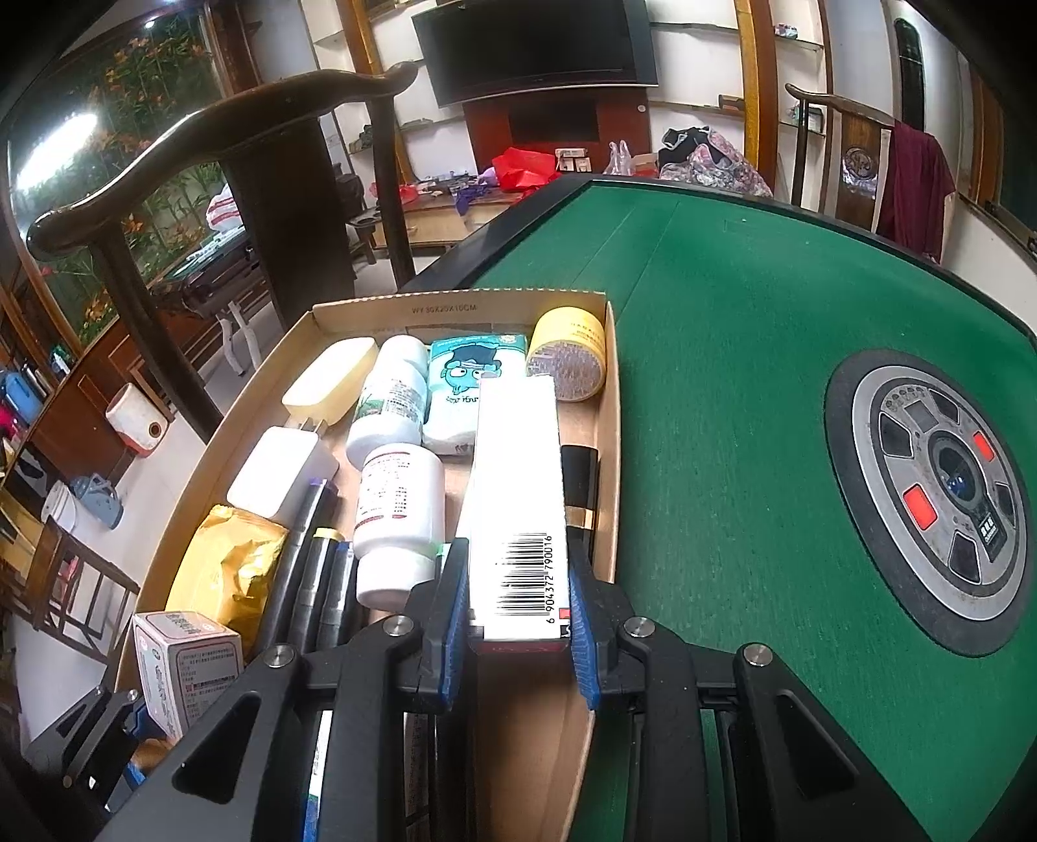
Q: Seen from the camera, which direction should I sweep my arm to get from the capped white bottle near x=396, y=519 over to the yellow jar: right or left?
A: right
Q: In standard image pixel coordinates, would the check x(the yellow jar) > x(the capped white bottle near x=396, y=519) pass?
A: yes
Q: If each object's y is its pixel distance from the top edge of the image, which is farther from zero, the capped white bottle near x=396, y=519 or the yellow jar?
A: the capped white bottle
